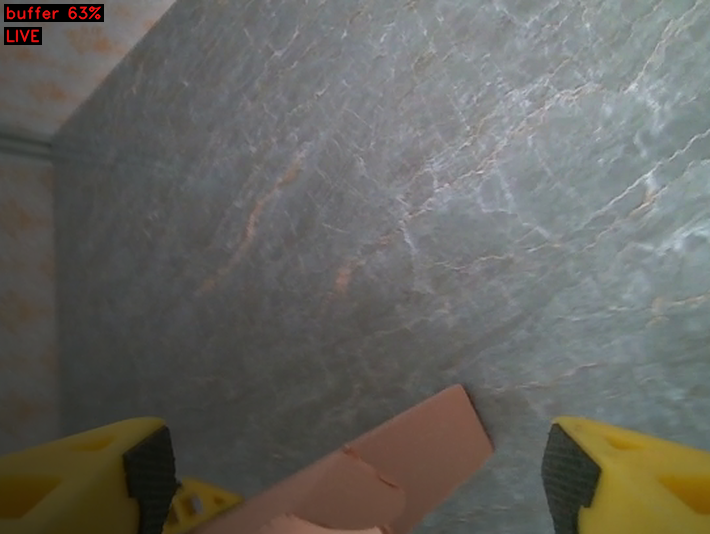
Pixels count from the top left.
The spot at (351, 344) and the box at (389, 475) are 13.5 centimeters apart.
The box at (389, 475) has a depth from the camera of 22.0 centimeters.
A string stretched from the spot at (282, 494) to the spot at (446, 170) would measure 19.5 centimeters.
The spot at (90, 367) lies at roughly 62.9 centimeters from the camera.
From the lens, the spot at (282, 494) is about 21.8 centimeters away.
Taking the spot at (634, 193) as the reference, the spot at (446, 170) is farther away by 6.8 centimeters.
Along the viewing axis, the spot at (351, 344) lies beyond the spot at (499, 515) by 7.4 centimeters.
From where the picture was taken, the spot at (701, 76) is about 22.0 centimeters away.
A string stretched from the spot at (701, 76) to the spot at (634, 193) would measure 5.6 centimeters.
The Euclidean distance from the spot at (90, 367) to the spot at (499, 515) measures 53.5 centimeters.
